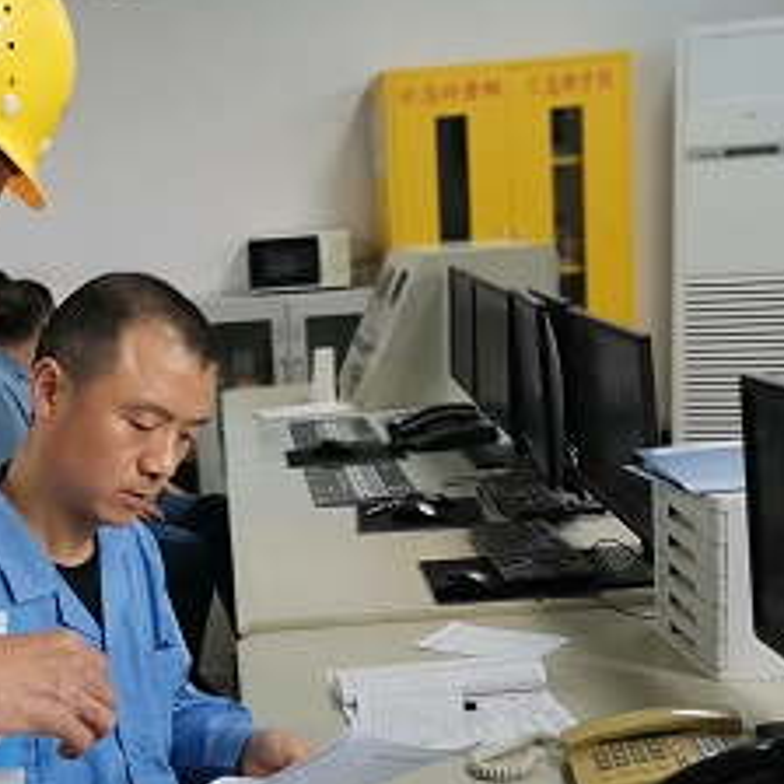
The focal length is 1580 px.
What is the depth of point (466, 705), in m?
2.06
